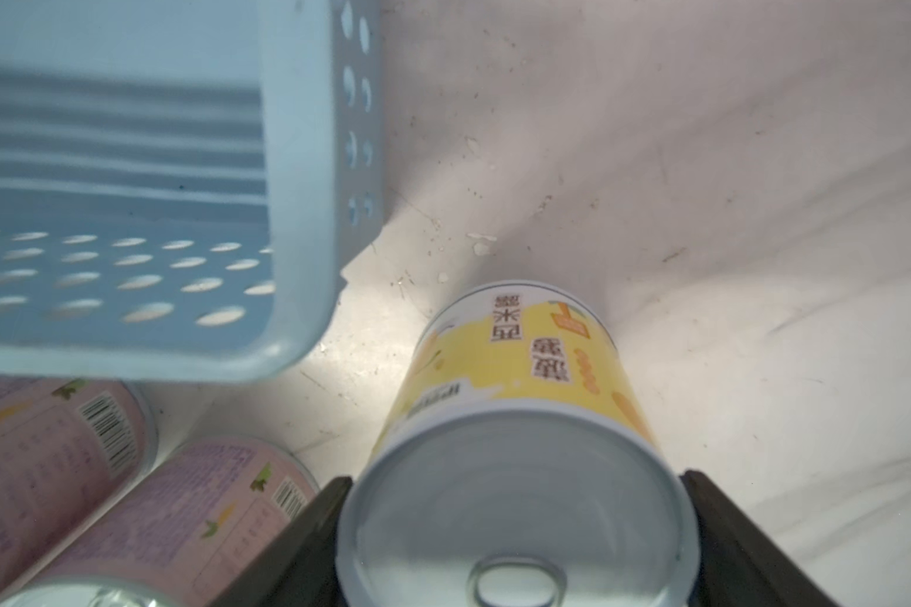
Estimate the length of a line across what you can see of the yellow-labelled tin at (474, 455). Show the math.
Real size ≈ 5.4 cm
Edge pixels: (369, 455), (661, 455)
Size in the image = 661 - 369 = 292 px
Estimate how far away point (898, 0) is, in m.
0.137
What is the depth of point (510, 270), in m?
0.155
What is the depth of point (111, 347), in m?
0.070
